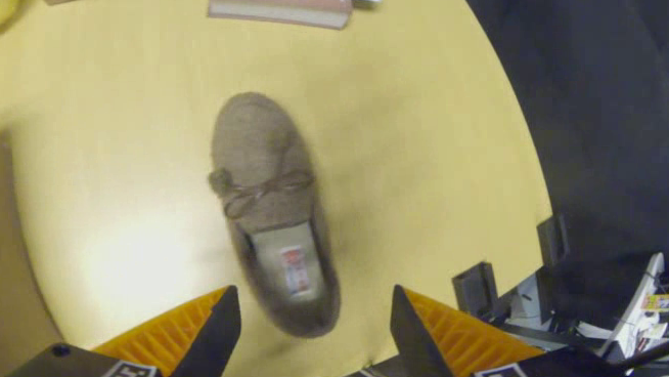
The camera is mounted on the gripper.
Prompt: How wide is the grey-brown fuzzy shoe, for grasping purposes, in mm? Number only.
Response: 72

